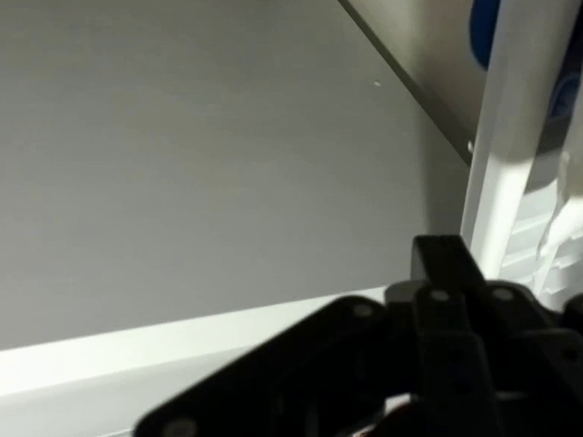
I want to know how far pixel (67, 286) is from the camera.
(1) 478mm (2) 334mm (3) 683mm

1

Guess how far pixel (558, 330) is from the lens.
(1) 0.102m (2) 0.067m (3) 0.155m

1

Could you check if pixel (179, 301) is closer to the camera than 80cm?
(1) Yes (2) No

1

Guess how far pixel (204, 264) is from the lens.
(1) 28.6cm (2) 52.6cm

2

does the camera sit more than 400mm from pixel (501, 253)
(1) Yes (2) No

2

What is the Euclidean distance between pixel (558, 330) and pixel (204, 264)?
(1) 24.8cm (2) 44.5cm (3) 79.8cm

2

